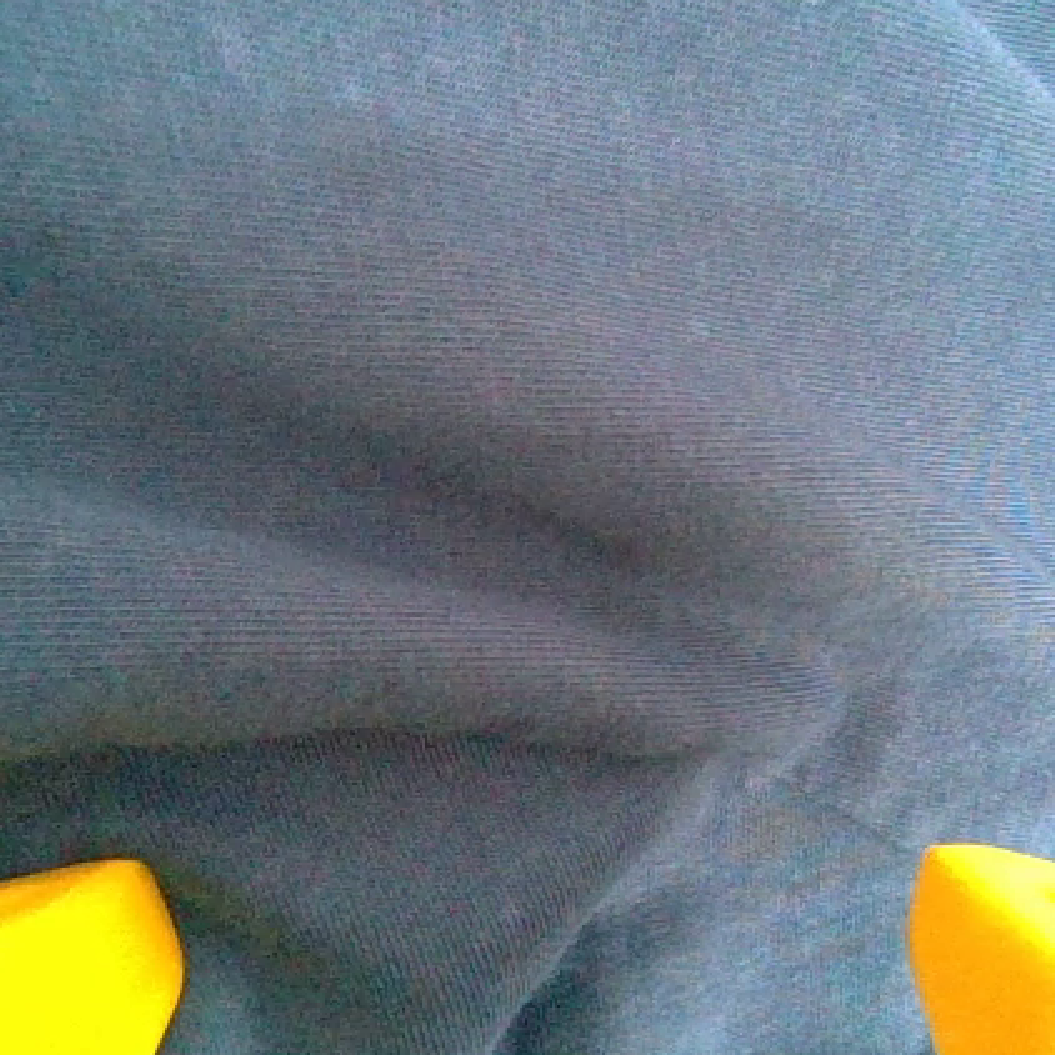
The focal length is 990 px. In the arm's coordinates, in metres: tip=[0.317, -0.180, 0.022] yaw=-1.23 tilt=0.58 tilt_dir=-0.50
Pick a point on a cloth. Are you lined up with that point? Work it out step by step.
Cloth: at (511, 453)
Going straight down, the gripper lands at: (516, 894)
Offset right in the picture ≈ 0.001 m
Offset up in the picture ≈ 0.042 m
Picture right, in the arm's axes = (cos(yaw), sin(yaw)) = (cos(-1.23), sin(-1.23)) = (0.334, -0.942)
Picture up, in the arm's axes = (-sin(yaw), cos(yaw)) = (0.942, 0.334)
Move = offset right × picture right + offset up × picture up = 0.001 × (0.334, -0.942) + 0.042 × (0.942, 0.334) = (0.040, 0.013) m
New position = tip + move = (0.317, -0.180) + (0.040, 0.013) = (0.357, -0.167) m
Length of the move = √(0.040² + 0.013²) = 0.042 m
Lined up (within 0.02 m)? 0.042 ≥ 0.02, so no
